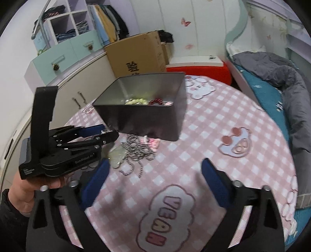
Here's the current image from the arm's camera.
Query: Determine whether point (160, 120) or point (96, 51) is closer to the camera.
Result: point (160, 120)
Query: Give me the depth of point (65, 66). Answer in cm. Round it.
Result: about 64 cm
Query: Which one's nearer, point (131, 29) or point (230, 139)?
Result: point (230, 139)
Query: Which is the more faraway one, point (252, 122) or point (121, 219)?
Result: point (252, 122)
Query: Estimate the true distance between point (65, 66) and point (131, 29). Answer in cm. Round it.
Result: about 100 cm
